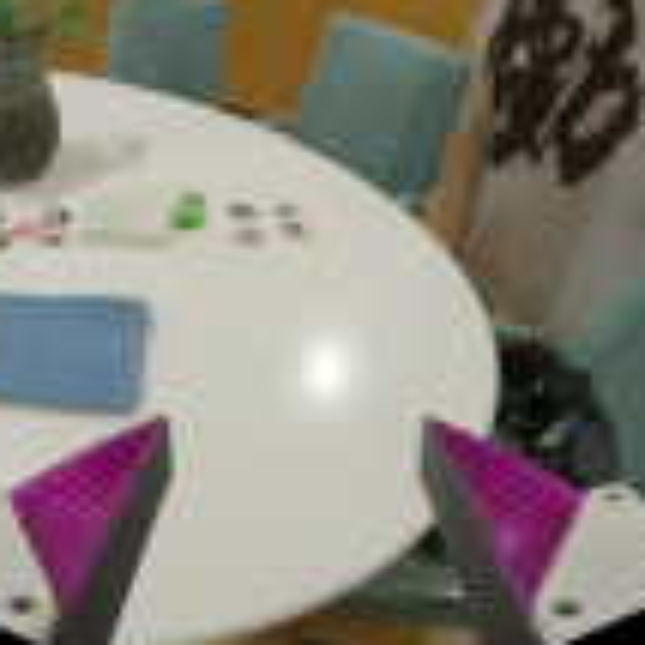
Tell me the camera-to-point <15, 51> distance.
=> 70.7 cm from the camera.
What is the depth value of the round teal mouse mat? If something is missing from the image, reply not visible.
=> not visible
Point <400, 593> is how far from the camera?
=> 81.9 cm from the camera.
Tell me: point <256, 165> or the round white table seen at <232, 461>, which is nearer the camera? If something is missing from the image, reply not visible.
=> I'd say the round white table seen at <232, 461>.
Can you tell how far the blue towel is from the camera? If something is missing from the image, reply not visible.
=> The blue towel sits about 59.2 cm away.
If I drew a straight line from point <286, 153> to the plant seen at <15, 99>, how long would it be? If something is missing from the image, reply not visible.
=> They're about 58.5 cm apart.
